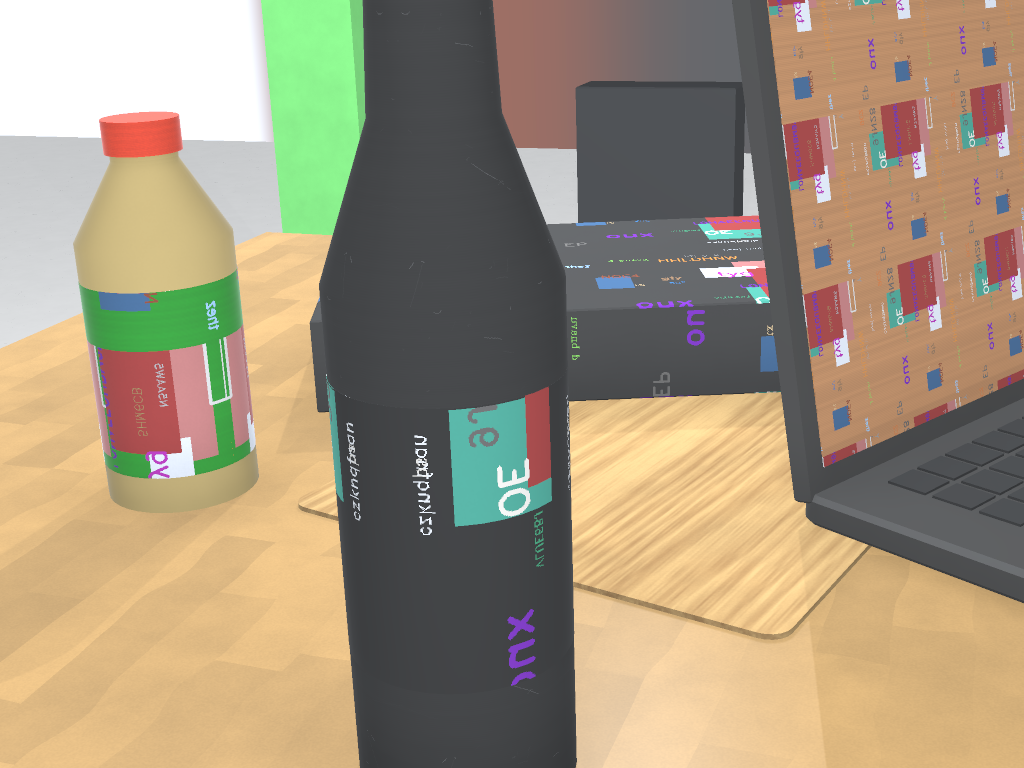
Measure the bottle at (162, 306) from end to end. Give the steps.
Physical size ≈ 15.6 cm
Opposite edges: (135, 113), (191, 510)
Apparent size = √((191 - 135)² + (510 - 113)²) = 401 px
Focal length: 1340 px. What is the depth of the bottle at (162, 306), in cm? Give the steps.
Depth = focal length · physical size / apparent size = 1340 · 15.6 / 401 = 52.1 cm
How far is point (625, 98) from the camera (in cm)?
368.4
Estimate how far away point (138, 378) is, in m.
0.519
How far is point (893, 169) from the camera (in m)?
0.519
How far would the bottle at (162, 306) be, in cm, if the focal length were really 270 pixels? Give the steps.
Depth = focal length · physical size / apparent size = 270 · 15.6 / 401 = 10.5 cm
